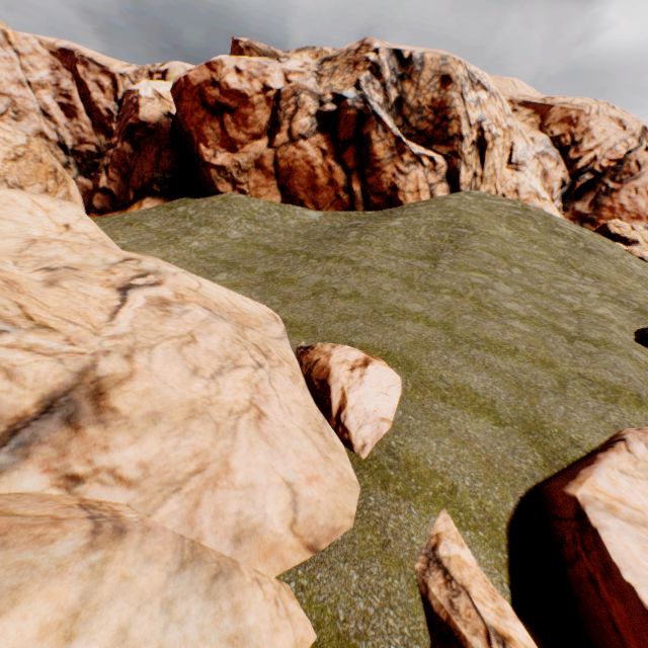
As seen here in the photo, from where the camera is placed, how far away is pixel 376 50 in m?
27.5

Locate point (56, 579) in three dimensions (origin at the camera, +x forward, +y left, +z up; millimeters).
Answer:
(3084, 2549, -2433)

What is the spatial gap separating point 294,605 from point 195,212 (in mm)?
26593

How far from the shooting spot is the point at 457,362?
9531 mm

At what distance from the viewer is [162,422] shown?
5488 millimetres

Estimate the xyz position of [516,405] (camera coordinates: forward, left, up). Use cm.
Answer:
(812, -484, -204)

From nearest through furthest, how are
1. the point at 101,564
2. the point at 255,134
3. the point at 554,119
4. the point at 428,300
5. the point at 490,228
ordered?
the point at 101,564 < the point at 428,300 < the point at 490,228 < the point at 255,134 < the point at 554,119

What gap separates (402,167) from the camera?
27234 millimetres

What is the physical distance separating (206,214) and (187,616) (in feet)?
85.0

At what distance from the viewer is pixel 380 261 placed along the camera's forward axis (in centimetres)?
1706

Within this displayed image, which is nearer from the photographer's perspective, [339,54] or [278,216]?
[278,216]

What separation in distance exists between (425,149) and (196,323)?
27900 millimetres

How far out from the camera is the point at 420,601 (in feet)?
14.3

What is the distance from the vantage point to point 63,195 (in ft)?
71.3

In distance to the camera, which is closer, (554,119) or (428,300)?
(428,300)

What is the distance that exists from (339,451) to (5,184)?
2434 centimetres

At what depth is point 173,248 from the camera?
1991 centimetres

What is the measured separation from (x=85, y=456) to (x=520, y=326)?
1297cm

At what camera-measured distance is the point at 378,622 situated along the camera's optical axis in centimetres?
418

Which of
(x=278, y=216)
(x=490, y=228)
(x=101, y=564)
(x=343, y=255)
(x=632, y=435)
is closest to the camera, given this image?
(x=101, y=564)

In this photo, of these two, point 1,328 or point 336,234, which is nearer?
point 1,328

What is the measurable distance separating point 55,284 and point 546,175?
49501 millimetres

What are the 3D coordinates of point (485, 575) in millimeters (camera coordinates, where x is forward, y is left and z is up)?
(4797, -2391, -3725)
